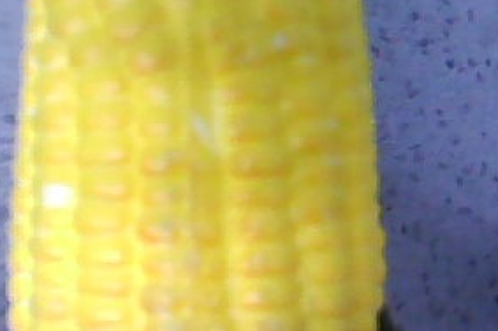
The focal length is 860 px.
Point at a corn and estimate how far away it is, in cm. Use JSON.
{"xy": [199, 272], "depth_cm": 9.2}
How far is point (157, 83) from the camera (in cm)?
9.4
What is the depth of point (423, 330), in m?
0.217
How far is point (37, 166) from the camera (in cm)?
9.9
